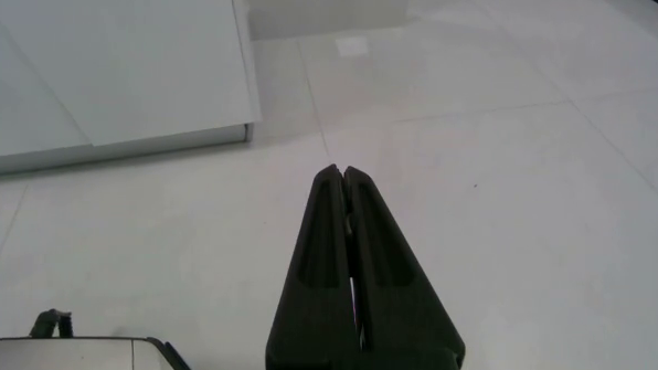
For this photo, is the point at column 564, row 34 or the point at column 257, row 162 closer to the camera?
the point at column 257, row 162
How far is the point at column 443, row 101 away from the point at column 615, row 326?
66.8 centimetres
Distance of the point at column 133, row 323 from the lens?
67.8 centimetres
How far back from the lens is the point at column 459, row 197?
84.3 centimetres
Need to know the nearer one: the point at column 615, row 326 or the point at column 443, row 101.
the point at column 615, row 326
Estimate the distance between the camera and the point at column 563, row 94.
106.6 centimetres
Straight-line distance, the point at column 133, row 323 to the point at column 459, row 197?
74.9 centimetres
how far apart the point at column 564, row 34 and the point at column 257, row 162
117.2 centimetres
